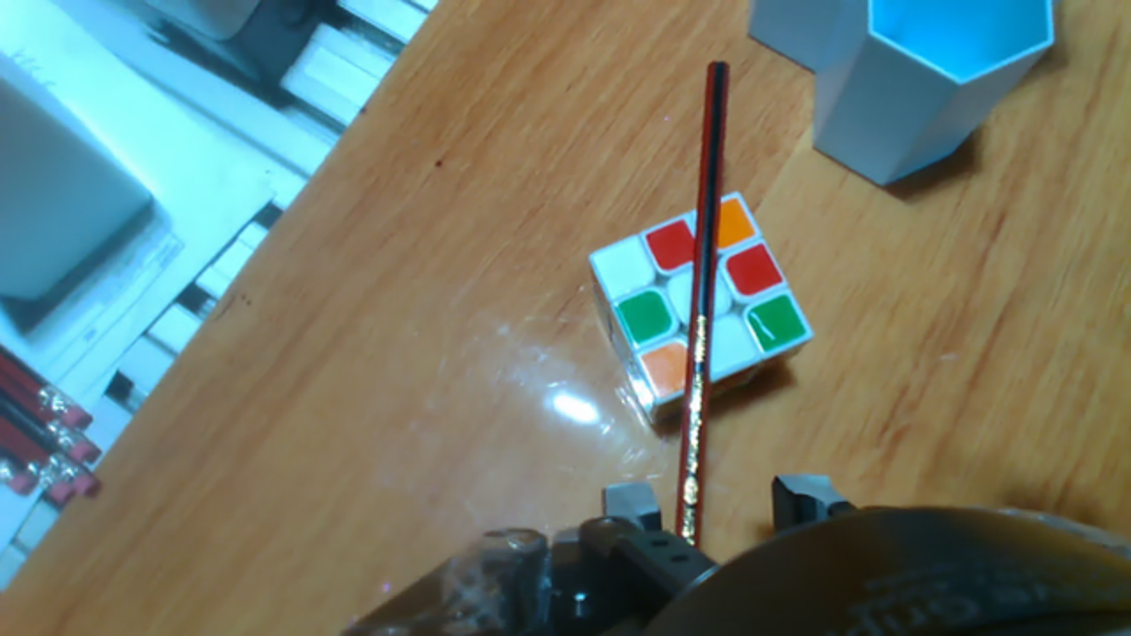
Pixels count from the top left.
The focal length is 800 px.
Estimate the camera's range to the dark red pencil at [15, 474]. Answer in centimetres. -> 30.8cm.
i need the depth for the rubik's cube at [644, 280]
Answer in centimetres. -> 25.8cm.
